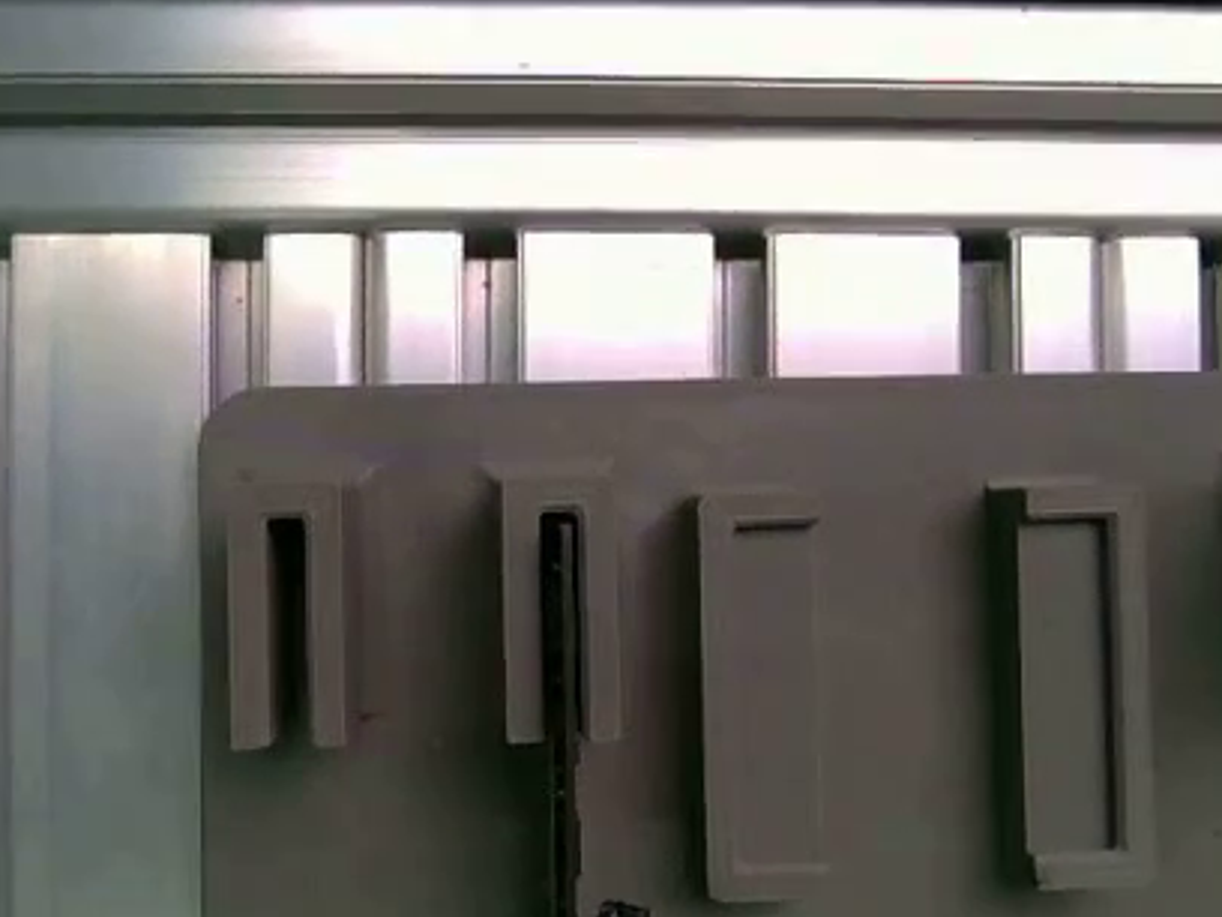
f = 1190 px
The distance separating the grey holder block at (1070, 540) and the grey slotted holder plate at (1037, 915) is roughly 0.06 metres.
Taking its longest dimension, the grey holder block at (1070, 540) measures about 0.06 metres.
As far as I can tell, the grey slotted holder plate is 0.18 metres from the camera.
